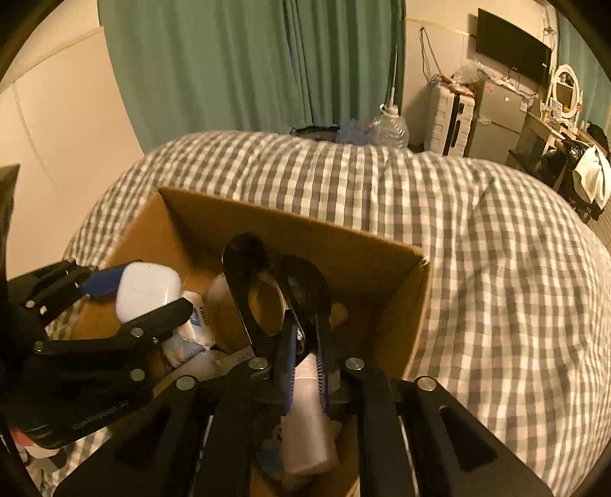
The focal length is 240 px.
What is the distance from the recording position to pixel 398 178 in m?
0.237

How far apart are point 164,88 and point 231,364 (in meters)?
1.038

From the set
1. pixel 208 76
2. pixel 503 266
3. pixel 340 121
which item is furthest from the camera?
pixel 340 121

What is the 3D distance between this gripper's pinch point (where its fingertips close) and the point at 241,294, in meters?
0.042

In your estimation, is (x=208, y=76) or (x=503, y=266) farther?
(x=208, y=76)

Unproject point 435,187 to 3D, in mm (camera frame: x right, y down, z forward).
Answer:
(144, -76, 223)

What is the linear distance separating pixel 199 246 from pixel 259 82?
1.480 m

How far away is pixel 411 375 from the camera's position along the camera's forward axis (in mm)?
161

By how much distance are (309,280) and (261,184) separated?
0.549ft

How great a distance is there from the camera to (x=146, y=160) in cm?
29.7

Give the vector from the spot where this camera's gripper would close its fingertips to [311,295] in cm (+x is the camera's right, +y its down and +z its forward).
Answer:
(0.3, -1.4, 0.3)

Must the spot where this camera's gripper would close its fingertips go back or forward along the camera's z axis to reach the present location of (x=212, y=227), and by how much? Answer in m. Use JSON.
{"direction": "forward", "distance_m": 0.062}

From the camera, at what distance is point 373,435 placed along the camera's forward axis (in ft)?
0.141

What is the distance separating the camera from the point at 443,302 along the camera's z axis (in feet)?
0.620

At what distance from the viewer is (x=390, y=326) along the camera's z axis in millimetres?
149

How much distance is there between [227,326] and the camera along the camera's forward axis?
0.196 meters

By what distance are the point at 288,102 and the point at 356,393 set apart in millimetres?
2095

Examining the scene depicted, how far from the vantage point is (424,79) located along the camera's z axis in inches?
51.39

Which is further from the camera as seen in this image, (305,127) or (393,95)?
(305,127)

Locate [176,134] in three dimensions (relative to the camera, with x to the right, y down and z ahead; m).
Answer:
(-0.554, -0.521, 0.801)

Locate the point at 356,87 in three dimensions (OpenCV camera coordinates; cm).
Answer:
(44.2, -144.5, 160.1)

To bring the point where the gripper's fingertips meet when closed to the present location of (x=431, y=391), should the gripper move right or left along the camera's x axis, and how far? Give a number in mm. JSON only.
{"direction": "right", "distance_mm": 39}

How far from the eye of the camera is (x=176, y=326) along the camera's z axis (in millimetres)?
124

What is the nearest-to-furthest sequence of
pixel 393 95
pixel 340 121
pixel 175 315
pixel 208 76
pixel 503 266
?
pixel 175 315, pixel 503 266, pixel 208 76, pixel 393 95, pixel 340 121

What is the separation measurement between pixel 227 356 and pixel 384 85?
85.50 inches

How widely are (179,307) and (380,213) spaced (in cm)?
19.8
